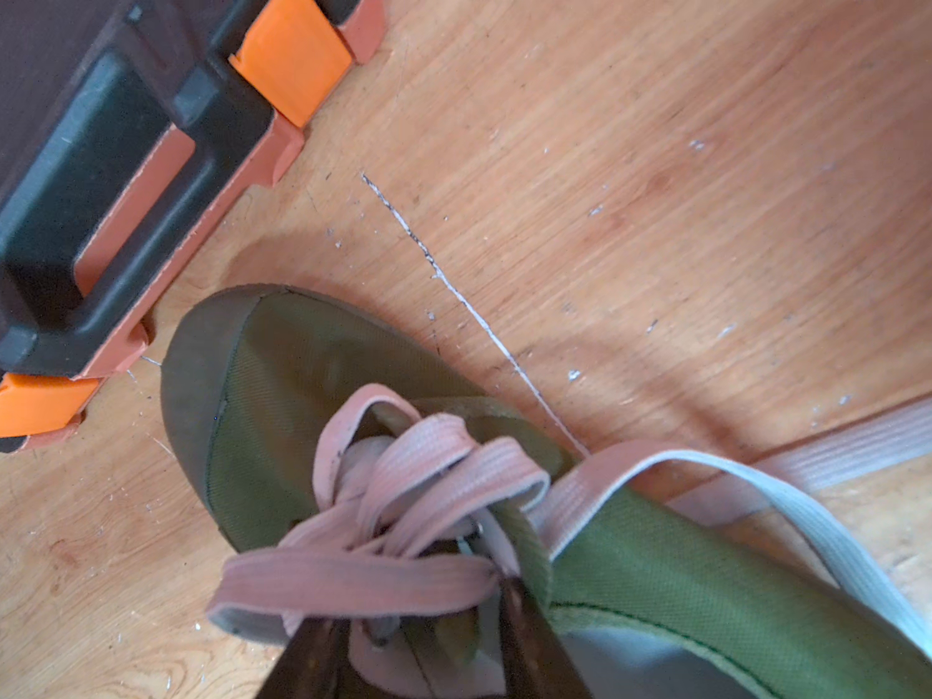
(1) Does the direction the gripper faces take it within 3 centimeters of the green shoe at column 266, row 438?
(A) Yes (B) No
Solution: (B)
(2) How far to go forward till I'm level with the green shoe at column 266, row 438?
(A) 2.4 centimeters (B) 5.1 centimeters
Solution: (B)
